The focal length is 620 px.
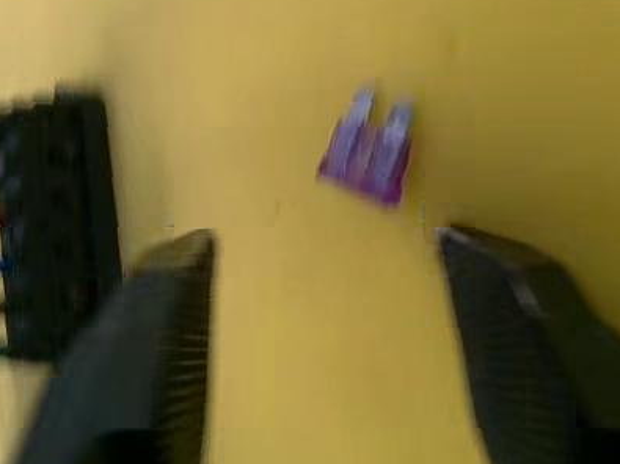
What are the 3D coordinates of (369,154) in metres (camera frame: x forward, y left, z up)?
(0.105, -0.010, 0.013)

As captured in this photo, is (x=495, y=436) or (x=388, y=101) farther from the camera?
(x=388, y=101)

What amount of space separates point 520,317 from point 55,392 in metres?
0.051

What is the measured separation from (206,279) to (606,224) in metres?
0.052

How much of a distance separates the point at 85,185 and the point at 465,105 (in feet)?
0.484

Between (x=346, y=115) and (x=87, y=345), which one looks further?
(x=346, y=115)

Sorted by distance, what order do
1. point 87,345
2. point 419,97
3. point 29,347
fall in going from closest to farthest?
point 87,345 → point 419,97 → point 29,347

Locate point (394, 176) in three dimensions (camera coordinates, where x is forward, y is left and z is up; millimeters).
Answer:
(100, -14, 9)

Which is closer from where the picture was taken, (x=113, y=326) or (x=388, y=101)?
(x=113, y=326)

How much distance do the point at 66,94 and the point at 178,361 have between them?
0.165 metres

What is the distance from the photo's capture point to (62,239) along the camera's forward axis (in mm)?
195

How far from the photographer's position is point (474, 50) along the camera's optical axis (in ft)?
0.290

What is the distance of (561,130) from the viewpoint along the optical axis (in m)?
0.080

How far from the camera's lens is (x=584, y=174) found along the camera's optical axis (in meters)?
0.079

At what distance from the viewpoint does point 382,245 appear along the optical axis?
0.343 feet

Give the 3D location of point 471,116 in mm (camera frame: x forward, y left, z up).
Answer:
(90, -24, 17)

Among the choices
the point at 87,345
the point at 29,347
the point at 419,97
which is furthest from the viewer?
the point at 29,347

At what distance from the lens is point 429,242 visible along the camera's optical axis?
0.099 m

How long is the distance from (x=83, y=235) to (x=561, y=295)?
0.163m

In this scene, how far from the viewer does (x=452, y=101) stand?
0.307 feet

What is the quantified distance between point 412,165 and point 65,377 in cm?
6.2

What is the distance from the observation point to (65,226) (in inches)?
7.69

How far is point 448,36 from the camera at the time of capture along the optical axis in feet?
0.306
